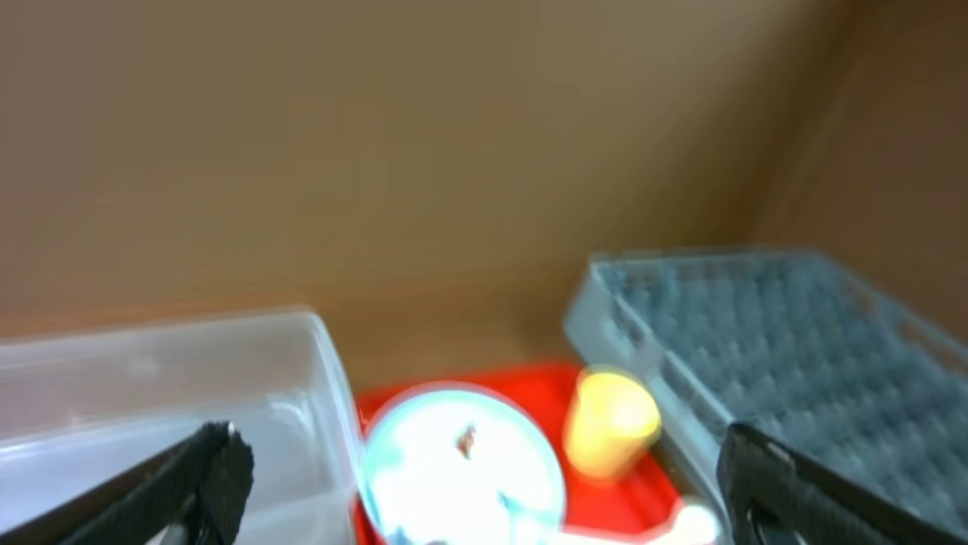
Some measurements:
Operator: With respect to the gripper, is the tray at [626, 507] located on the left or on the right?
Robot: Right
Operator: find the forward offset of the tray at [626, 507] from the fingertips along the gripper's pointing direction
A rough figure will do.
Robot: About 249 mm
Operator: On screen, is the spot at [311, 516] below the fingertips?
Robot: Yes
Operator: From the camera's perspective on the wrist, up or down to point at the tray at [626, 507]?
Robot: Down
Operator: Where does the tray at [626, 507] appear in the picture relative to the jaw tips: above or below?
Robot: Below
